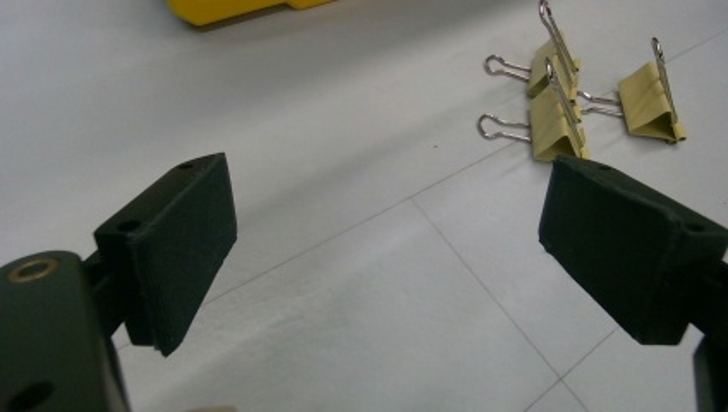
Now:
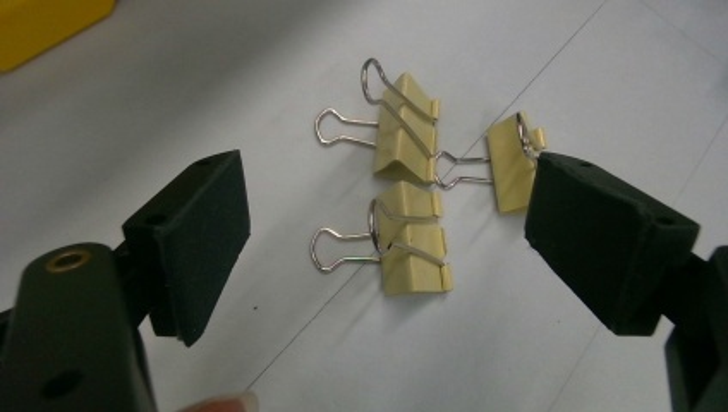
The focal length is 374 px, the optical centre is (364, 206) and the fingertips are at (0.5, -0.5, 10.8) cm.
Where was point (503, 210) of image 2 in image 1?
[633, 128]
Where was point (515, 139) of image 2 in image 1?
[647, 78]
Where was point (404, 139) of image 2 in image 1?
[558, 61]
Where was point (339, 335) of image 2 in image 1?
[496, 175]
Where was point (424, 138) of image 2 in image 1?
[569, 74]
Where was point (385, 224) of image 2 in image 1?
[537, 116]
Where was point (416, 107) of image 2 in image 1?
[566, 52]
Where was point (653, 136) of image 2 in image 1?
out of view
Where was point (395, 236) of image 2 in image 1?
[548, 125]
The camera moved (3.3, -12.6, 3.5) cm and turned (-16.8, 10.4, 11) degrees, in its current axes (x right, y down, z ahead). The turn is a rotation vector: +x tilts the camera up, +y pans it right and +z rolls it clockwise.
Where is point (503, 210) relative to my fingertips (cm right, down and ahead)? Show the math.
Same point in image 1: (633, 128)
Lens distortion: small
Without the rotation = (633, 128) rotated by (16.8, -10.4, -11) degrees = (537, -28)
Disparity in y = -28 - 210 = -238 px
Pixels from centre = -28 - 206 = -234 px
Depth = (focal length * move down - pixels from centre * move ahead) / disparity = (374 * (-12.6) - (-234) * 3.5) / (-238) = (-4712.4 - (-819)) / (-238) = -3893.4 / (-238) = 16.4 cm
Right of the camera = (x - centre x) * depth / focal length = (503 - 364) * 16.4 / 374 = 6.1 cm
Down from the camera = (y - centre y) * depth / focal length = (210 - 206) * 16.4 / 374 = 0.2 cm
Offset = (right, down, depth) - fingertips = (6.1, 0.2, 16.4) - (0.5, -0.5, 10.8) = (5.6, 0.7, 5.6) cm
Between the fingers? no
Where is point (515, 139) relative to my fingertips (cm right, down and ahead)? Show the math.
Same point in image 1: (647, 78)
Lens distortion: small
Without the rotation = (647, 78) rotated by (16.8, -10.4, -11) degrees = (549, -90)
Disparity in y = -90 - 139 = -229 px
Pixels from centre = -90 - 206 = -296 px
Depth = (focal length * move down - pixels from centre * move ahead) / disparity = (374 * (-12.6) - (-296) * 3.5) / (-229) = (-4712.4 - (-1036)) / (-229) = -3676.4 / (-229) = 16.1 cm
Right of the camera = (x - centre x) * depth / focal length = (515 - 364) * 16.1 / 374 = 6.5 cm
Down from the camera = (y - centre y) * depth / focal length = (139 - 206) * 16.1 / 374 = -2.9 cm
Offset = (right, down, depth) - fingertips = (6.5, -2.9, 16.1) - (0.5, -0.5, 10.8) = (6.0, -2.4, 5.3) cm
Between the fingers? no
